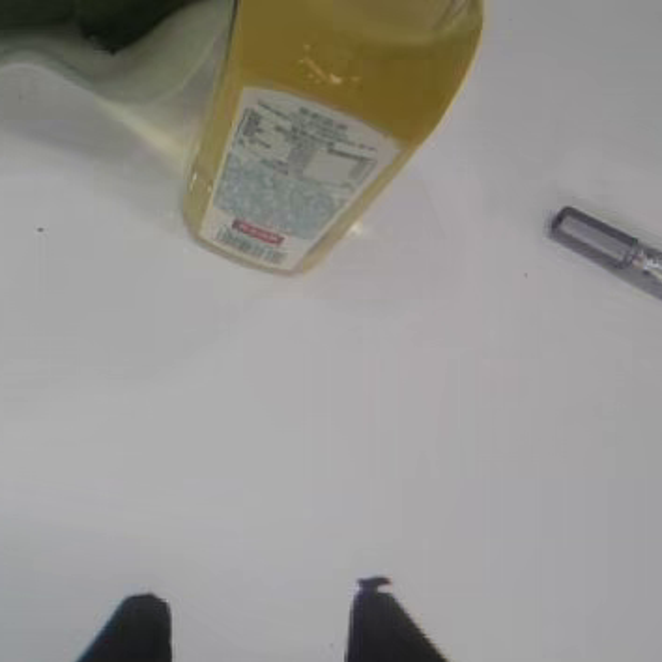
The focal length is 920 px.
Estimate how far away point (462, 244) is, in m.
0.365
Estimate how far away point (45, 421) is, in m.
0.326
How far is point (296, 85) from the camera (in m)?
0.223
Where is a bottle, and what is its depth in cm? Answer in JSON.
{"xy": [337, 88], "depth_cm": 22.1}
